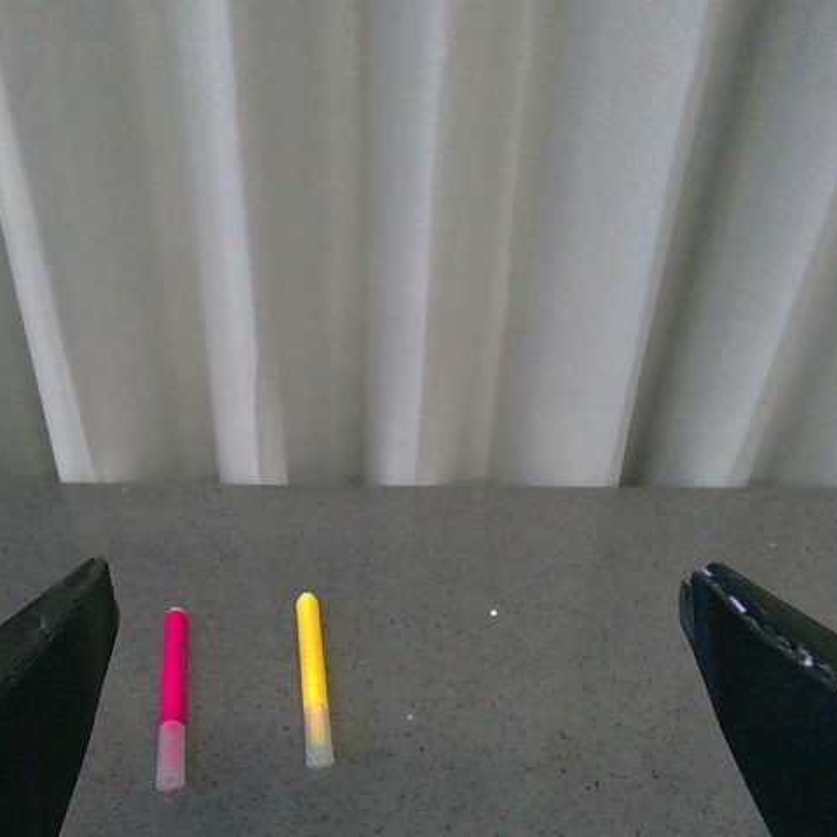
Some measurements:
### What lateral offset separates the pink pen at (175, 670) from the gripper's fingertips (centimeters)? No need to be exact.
left by 11 centimetres

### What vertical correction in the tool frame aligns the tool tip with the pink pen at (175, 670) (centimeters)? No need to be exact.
down by 29 centimetres

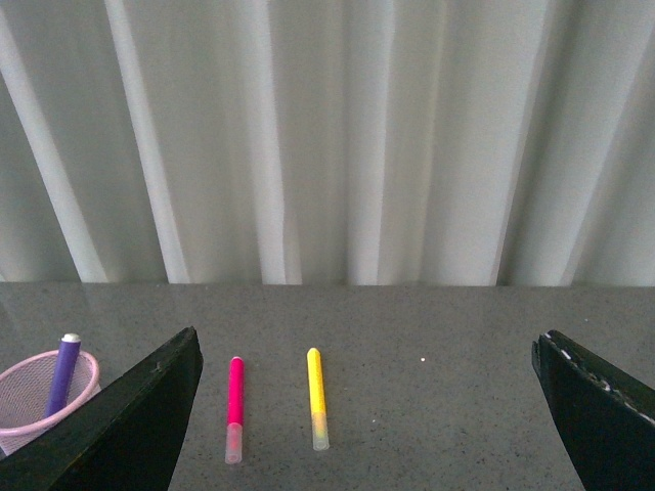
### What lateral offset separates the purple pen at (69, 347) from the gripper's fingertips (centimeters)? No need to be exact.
left by 24 centimetres

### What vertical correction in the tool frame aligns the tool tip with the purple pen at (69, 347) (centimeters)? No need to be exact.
down by 19 centimetres

